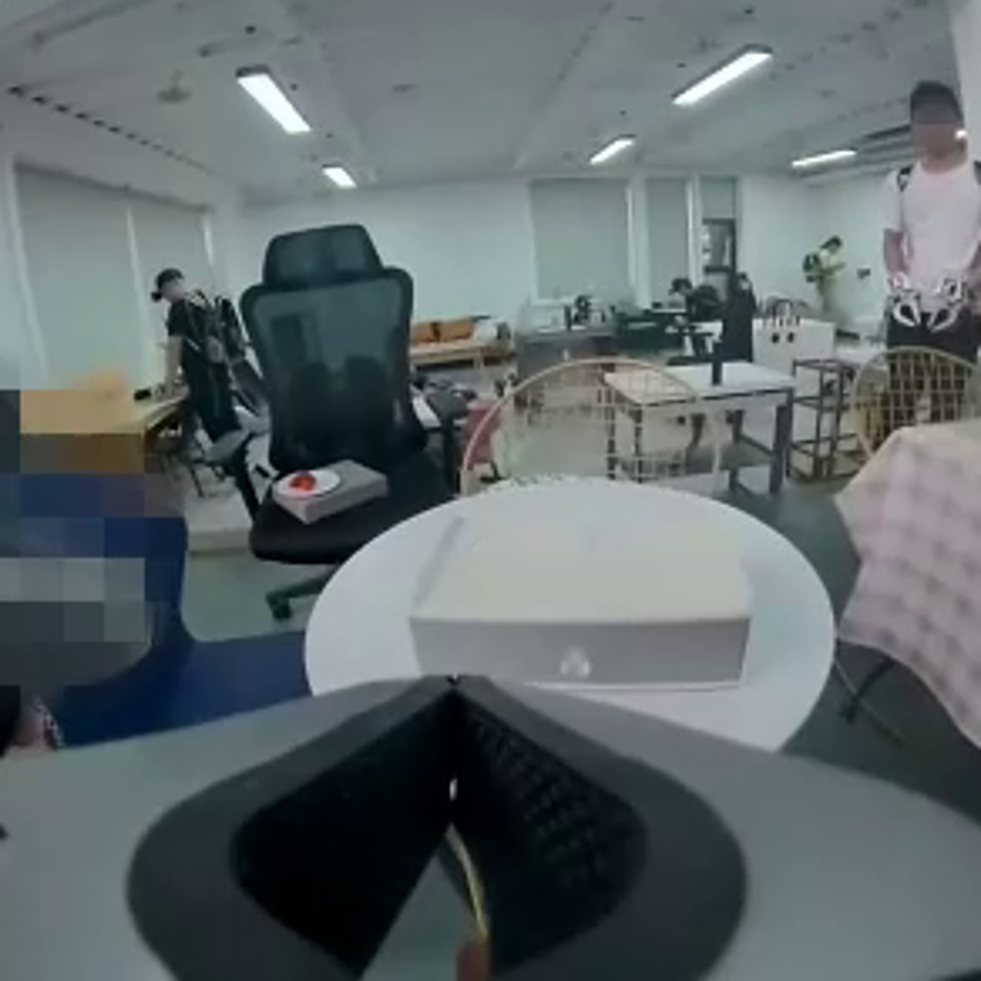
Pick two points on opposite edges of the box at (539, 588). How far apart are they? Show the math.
Real span ≈ 24.0 cm
Endpoints: (415, 586), (751, 593)
Span in pixels = √((751 - 415)² + (593 - 586)²) = 336 px
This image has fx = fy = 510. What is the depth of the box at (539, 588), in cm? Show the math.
Distance from the camera = focal length · real span / span in pixels = 510 · 24.0 / 336 = 36.4 cm
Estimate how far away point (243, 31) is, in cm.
237.4
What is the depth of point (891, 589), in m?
0.725
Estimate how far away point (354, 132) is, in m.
4.536
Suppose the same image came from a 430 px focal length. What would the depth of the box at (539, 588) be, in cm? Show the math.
Distance from the camera = focal length · real span / span in pixels = 430 · 24.0 / 336 = 30.7 cm
